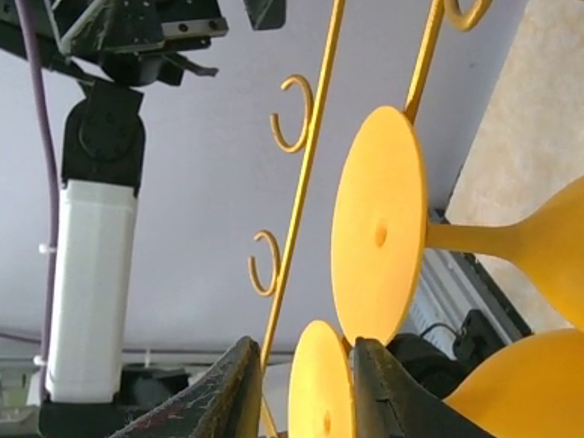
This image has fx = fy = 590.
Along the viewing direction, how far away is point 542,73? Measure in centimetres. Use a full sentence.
Point 542,73 has a depth from the camera of 61.4cm.
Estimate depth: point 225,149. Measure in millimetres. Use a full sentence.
Point 225,149 has a depth from the camera of 747mm.
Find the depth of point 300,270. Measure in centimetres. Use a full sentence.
From the viewpoint of this photo, point 300,270 is 85.8cm away.
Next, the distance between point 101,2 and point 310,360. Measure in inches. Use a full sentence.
The 3D distance between point 101,2 and point 310,360 comes to 8.1in.
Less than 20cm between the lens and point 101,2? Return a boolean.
False
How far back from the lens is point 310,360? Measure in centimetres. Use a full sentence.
Relative to the camera, point 310,360 sits at a depth of 22.6cm.
